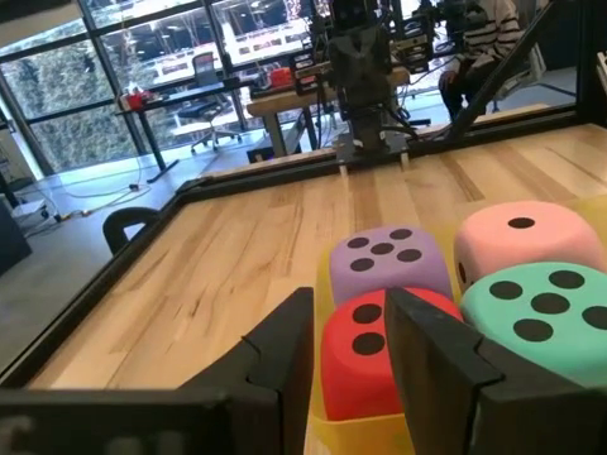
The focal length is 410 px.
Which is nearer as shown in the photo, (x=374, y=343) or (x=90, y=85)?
(x=374, y=343)

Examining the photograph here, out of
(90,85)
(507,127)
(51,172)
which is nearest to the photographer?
(507,127)

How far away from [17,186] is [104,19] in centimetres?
216.9

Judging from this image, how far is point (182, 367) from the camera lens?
14.26 inches

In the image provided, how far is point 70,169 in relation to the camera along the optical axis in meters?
5.11

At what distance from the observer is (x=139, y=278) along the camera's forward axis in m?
0.54

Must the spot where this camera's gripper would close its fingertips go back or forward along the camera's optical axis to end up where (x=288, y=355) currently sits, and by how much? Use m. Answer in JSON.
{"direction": "back", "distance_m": 0.041}

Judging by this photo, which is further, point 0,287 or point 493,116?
point 0,287

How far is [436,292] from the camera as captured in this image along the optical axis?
263 millimetres

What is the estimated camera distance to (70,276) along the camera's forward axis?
112.76 inches

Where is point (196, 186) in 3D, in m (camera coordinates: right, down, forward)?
(-0.210, -0.081, 0.814)

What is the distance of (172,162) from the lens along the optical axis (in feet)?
16.06

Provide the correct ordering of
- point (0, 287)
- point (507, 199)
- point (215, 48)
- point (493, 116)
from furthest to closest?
1. point (215, 48)
2. point (0, 287)
3. point (493, 116)
4. point (507, 199)

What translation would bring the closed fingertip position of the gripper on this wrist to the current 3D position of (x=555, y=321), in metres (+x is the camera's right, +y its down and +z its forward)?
(0.110, 0.026, 0.085)

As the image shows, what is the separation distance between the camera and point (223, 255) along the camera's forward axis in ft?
1.79

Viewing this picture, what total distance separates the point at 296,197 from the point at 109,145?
494.6 cm

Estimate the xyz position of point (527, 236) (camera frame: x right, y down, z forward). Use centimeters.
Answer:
(14.8, 0.6, 26.4)

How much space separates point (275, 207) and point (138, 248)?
0.21 metres

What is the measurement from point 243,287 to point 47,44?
5303 mm

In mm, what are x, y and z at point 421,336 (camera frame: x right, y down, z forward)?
(22, 21, 77)

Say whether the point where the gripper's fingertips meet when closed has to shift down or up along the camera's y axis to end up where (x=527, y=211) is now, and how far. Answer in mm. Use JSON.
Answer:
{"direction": "up", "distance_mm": 32}

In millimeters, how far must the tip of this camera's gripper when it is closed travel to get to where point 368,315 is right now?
130

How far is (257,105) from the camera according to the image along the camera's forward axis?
77.63 inches

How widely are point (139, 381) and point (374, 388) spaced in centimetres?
25.1

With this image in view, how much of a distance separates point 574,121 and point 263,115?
1543 millimetres

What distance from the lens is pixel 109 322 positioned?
0.46 metres
